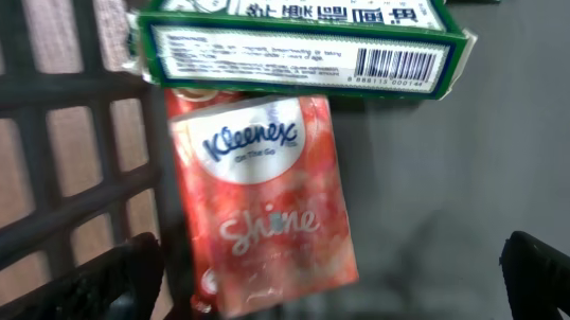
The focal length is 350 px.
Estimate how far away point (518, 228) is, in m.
0.151
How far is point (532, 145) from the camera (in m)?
0.144
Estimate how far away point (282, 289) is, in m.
0.122
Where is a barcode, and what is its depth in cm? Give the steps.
Pixel: (381, 64)
Endpoints: (357, 61), (432, 67)
Apparent size = sqrt((432 - 357)^2 + (67 - 61)^2) = 75 px
Physical size ≈ 2.3 cm
Distance from the camera = focal length * physical size / apparent size = 350 * 2.3 / 75 = 10.7 cm
